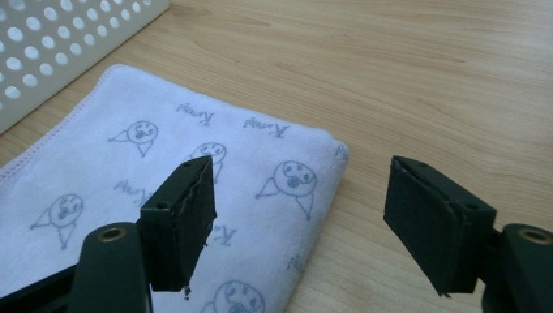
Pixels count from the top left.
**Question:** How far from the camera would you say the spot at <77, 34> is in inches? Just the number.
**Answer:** 9.4

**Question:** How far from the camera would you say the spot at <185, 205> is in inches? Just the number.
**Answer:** 2.8

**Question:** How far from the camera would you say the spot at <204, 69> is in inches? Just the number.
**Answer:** 9.7

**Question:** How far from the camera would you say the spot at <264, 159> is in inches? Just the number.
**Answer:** 5.7

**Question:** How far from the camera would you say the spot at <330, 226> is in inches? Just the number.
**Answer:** 6.2

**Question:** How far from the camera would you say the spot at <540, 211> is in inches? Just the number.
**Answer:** 6.0

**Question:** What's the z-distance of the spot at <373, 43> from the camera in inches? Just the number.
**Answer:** 9.8

